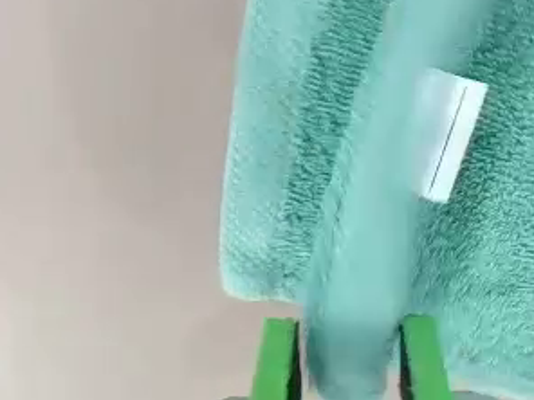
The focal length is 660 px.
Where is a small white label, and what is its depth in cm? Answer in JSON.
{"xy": [448, 136], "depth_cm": 15.3}
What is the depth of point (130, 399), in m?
0.221
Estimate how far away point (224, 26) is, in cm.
16.1
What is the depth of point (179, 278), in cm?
19.5
